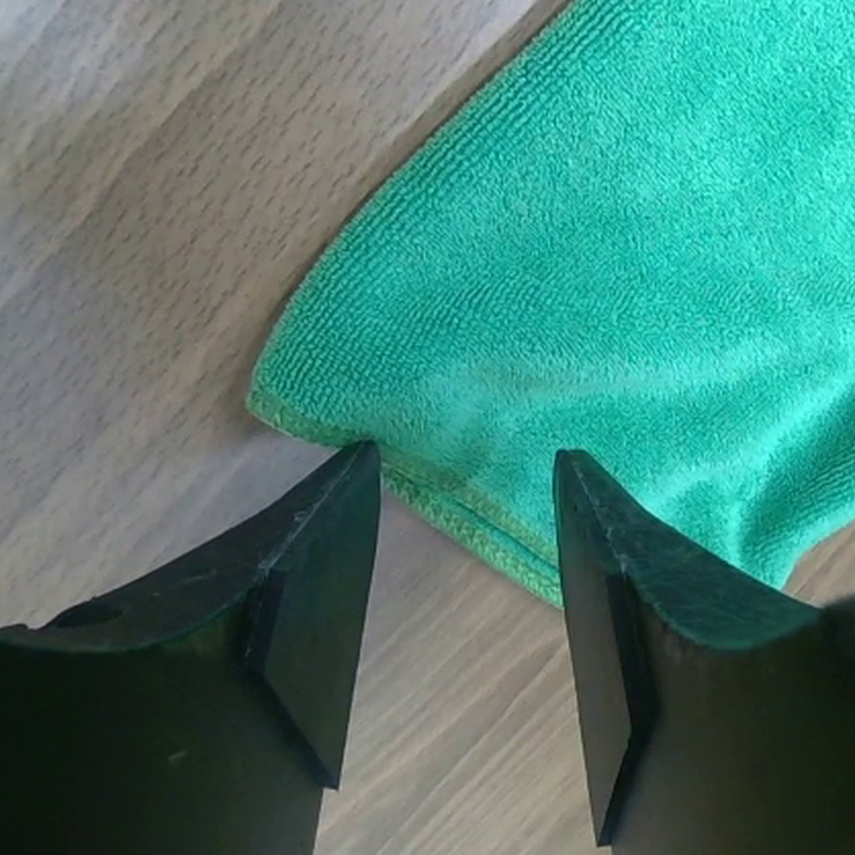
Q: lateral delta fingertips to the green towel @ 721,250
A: Right by 53 mm
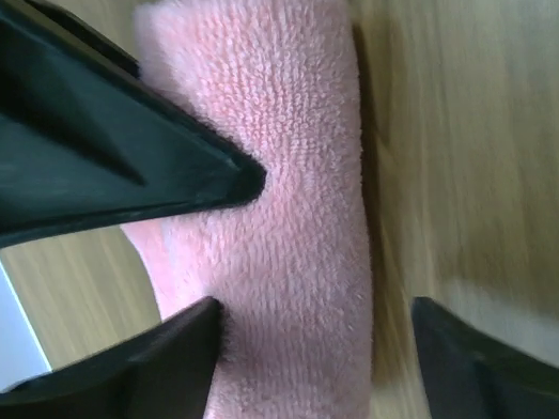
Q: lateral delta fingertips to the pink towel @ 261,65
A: Left by 15 mm
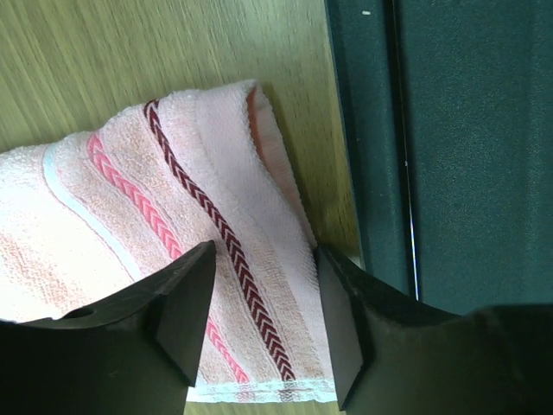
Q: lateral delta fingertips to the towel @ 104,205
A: Left by 73 mm
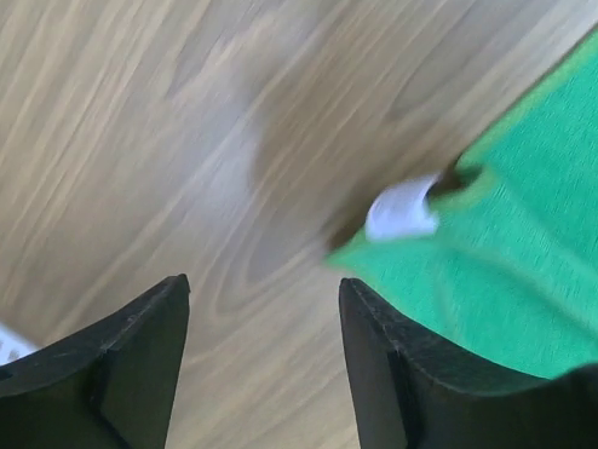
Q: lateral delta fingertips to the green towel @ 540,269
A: Right by 114 mm
